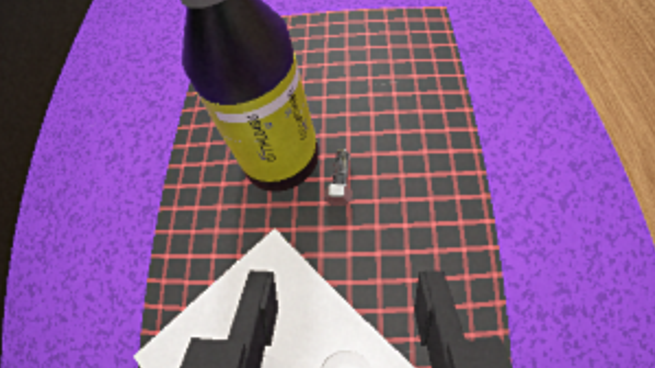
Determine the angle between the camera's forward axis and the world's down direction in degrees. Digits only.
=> 29
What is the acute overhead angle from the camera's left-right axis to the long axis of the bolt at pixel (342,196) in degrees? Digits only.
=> 83
